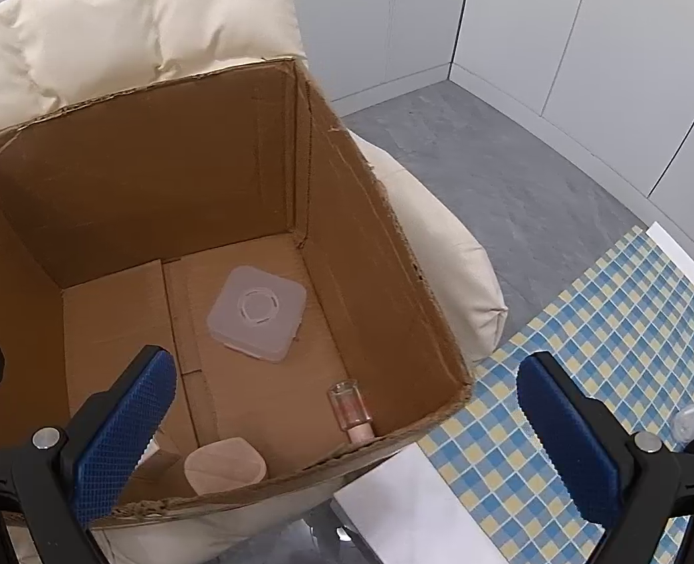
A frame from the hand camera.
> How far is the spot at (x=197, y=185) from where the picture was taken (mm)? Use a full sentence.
Measured from the camera, the spot at (x=197, y=185) is 343 mm away.
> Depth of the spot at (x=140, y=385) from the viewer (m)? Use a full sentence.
The depth of the spot at (x=140, y=385) is 0.085 m.
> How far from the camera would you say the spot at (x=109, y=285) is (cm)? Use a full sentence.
Relative to the camera, the spot at (x=109, y=285) sits at a depth of 38.7 cm.
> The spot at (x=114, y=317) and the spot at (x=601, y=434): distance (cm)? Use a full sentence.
A straight line from the spot at (x=114, y=317) to the spot at (x=601, y=434) would be 41.8 cm long.
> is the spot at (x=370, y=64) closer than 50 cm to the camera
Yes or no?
no
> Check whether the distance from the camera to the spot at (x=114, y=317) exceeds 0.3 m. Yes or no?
yes
